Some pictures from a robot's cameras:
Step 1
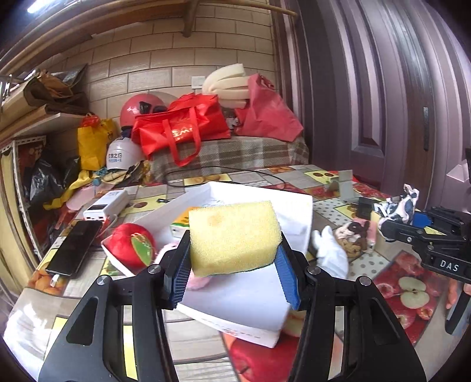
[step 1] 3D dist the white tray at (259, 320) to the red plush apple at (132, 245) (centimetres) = 16.5
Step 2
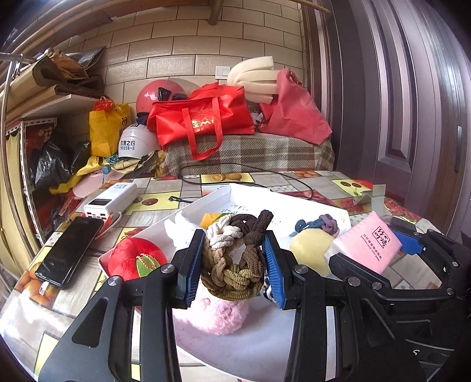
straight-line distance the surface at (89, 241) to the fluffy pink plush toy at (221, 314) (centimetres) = 22.8
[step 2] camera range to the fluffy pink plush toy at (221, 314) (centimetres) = 11.6
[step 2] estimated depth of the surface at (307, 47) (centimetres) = 74.7
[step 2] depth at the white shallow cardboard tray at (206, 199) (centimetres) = 32.0
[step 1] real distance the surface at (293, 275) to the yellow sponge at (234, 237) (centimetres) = 4.3
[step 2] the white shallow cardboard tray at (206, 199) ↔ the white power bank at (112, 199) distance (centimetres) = 19.3
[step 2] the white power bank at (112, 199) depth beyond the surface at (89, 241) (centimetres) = 9.8
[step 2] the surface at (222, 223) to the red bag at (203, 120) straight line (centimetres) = 57.0
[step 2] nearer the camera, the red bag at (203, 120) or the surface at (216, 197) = surface at (216, 197)
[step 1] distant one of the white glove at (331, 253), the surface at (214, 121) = surface at (214, 121)
